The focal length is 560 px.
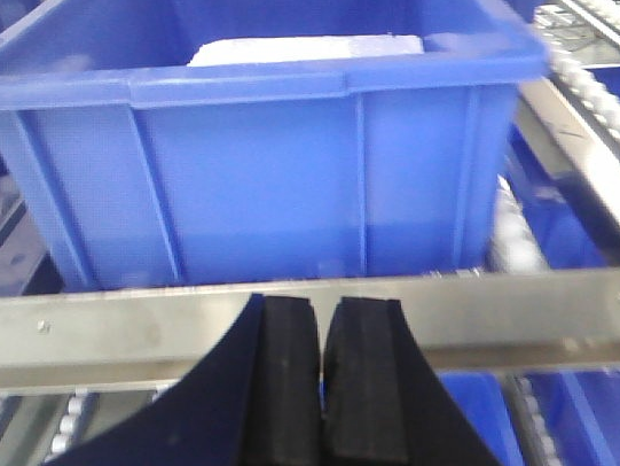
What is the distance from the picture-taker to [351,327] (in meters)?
0.105

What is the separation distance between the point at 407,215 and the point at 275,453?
327 mm

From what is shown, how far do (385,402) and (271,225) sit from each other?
0.317 metres

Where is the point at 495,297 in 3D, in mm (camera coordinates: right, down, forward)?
(133, 46, 411)

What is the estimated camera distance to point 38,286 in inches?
17.16

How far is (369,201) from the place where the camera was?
38.9 centimetres

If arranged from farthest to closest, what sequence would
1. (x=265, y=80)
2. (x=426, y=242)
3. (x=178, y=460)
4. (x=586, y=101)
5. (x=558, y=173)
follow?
1. (x=586, y=101)
2. (x=558, y=173)
3. (x=426, y=242)
4. (x=265, y=80)
5. (x=178, y=460)

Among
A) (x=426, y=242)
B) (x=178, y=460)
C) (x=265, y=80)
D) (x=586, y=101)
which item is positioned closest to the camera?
(x=178, y=460)

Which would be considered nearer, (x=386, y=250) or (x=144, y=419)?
(x=144, y=419)

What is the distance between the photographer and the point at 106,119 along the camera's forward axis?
343 mm

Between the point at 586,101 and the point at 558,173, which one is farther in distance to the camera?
the point at 586,101

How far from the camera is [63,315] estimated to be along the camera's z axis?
404 mm

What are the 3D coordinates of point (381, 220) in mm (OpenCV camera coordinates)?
(50, -8, 398)

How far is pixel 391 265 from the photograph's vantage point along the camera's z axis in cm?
42.3

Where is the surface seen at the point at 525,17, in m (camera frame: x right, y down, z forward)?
(0.303, -0.303, 0.797)

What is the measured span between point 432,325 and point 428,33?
310mm

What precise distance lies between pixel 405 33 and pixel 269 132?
0.452 m

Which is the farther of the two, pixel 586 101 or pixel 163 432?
pixel 586 101

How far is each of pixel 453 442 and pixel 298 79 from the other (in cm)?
26.2

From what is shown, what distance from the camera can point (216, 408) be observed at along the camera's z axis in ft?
0.265

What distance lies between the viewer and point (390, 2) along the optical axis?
0.727m

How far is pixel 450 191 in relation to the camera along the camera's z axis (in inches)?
15.09

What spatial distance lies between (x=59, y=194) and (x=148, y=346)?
4.98 inches
